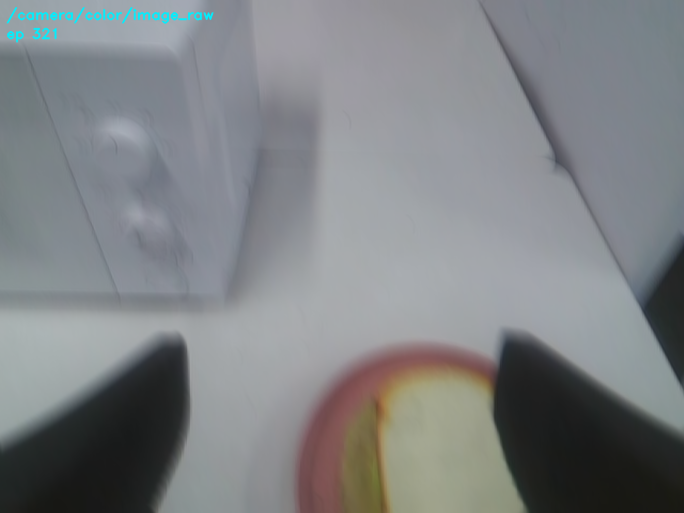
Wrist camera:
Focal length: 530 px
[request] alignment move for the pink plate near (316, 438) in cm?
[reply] left 1.5; down 20.9
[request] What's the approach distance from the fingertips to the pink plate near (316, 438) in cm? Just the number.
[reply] 21.5
